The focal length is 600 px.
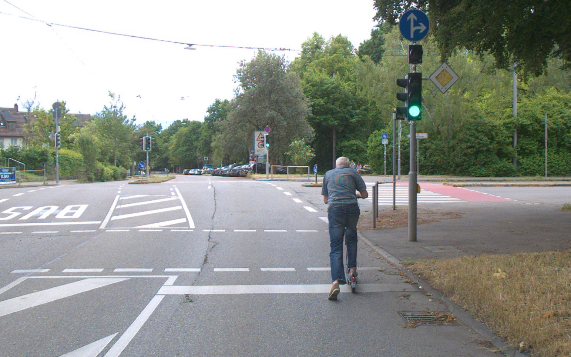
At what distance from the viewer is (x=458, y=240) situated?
11276 millimetres

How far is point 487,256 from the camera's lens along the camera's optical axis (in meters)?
8.26

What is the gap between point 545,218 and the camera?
1463cm

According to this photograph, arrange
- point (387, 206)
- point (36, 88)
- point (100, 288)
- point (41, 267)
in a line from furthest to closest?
point (36, 88) → point (387, 206) → point (41, 267) → point (100, 288)

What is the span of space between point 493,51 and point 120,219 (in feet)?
42.1

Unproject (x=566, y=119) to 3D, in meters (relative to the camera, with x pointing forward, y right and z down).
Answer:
(42.17, 20.05, -4.00)

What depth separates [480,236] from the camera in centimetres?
1181

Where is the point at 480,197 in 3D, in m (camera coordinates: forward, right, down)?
(24.59, 8.08, 0.74)

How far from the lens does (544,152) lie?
42.3m

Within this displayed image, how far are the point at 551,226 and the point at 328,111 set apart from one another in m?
48.4

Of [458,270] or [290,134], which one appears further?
[290,134]

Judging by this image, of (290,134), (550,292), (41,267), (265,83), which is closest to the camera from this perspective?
(550,292)

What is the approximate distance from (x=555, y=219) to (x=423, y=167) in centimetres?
2879

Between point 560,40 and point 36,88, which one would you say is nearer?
point 560,40

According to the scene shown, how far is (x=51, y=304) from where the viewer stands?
6553mm

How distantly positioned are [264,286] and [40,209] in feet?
44.5

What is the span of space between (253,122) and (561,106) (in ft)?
81.9

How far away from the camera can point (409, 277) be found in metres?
8.25

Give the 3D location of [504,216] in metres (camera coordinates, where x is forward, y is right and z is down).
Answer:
(15.62, 5.76, 0.96)

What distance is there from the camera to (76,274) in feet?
27.2

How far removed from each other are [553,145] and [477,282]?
131 ft

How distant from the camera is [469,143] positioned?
41.1m

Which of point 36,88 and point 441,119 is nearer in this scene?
point 441,119
